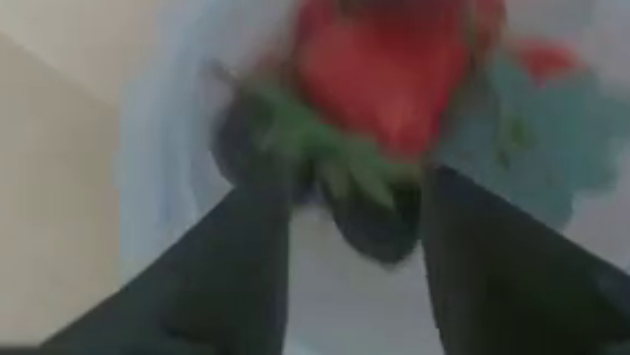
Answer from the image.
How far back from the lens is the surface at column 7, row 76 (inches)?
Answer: 7.0 in.
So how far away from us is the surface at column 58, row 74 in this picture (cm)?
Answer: The depth is 17.8 cm.
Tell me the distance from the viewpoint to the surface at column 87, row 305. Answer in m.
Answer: About 0.191 m from the camera.
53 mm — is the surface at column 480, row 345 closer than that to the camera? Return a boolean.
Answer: False
